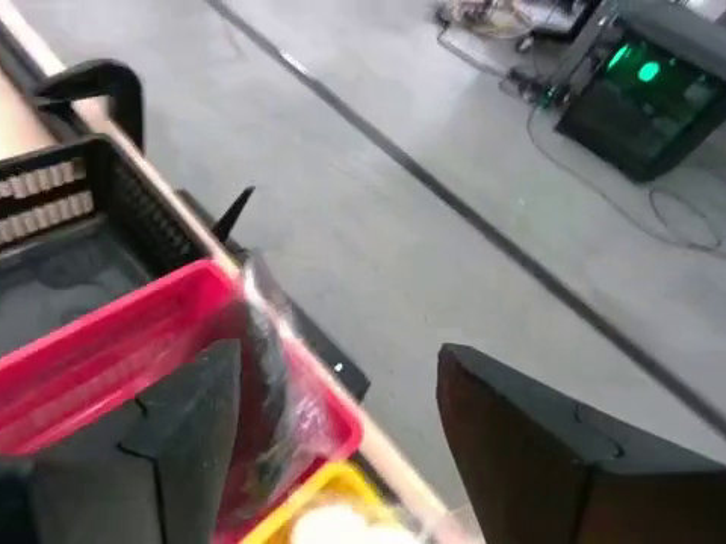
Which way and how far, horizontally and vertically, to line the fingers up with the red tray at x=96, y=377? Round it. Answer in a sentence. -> Adjust 10 centimeters to the left and 7 centimeters down.
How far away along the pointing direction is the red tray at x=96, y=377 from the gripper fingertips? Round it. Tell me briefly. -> 10 centimeters more.
